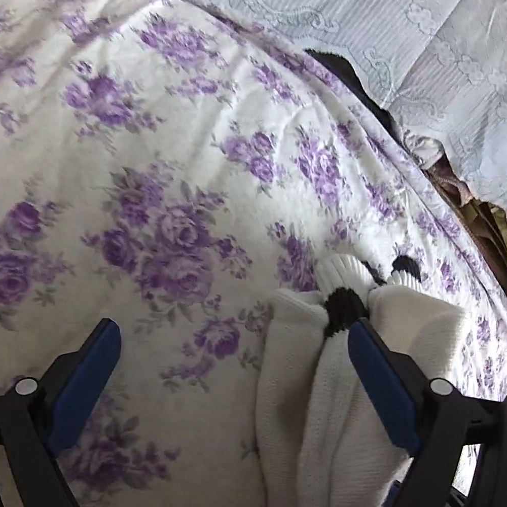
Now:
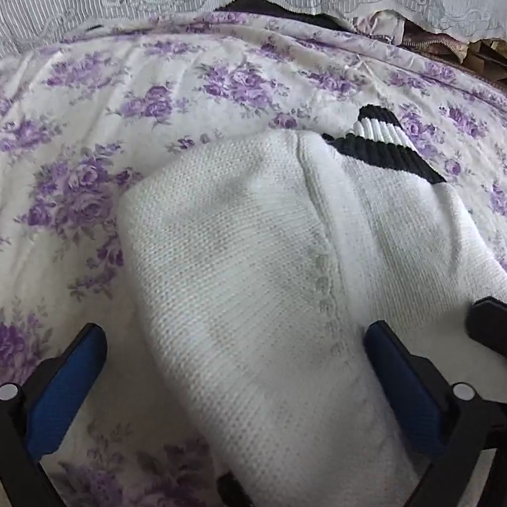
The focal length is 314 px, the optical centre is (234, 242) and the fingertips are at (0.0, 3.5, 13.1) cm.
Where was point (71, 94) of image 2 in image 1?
[168, 73]
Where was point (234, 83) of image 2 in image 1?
[319, 168]
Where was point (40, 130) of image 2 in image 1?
[124, 104]
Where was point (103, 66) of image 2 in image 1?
[208, 60]
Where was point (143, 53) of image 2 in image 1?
[250, 72]
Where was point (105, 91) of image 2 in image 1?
[210, 102]
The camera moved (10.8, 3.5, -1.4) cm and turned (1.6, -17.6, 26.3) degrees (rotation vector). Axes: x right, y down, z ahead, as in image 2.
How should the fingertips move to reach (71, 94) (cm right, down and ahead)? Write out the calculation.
Match in image 1: (168, 73)
Lens distortion: too large to triangulate
Estimated depth ~ 21.8 cm
Right of the camera ~ -13.9 cm
Down from the camera ~ -12.6 cm
Offset = (right, down, depth) - fingertips = (-13.9, -12.6, 21.8) - (0.0, 3.5, 13.1) = (-13.9, -16.1, 8.7) cm
Is that point where the fingertips would close? no
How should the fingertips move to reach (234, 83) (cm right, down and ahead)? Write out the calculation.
Match in image 1: (319, 168)
Lens distortion: noticeable, but triangulation still works here
Without the rotation = (319, 168) rotated by (-1.6, 17.6, -26.3) degrees = (383, 112)
Parallax in x = 383 - 234 = 149 px
Pixels from centre = 383 - 234 = 149 px
Depth = (focal length * move right - pixels from centre * move ahead) / parallax = (314 * 10.8 - 149 * (-1.4)) / 149 = (3391.2 - (-208.6)) / 149 = 3599.8 / 149 = 24.2 cm
Right of the camera ~ 0.0 cm
Down from the camera ~ -13.4 cm
Offset = (right, down, depth) - fingertips = (0.0, -13.4, 24.2) - (0.0, 3.5, 13.1) = (0.0, -16.9, 11.1) cm
Is that point where the fingertips would close? no
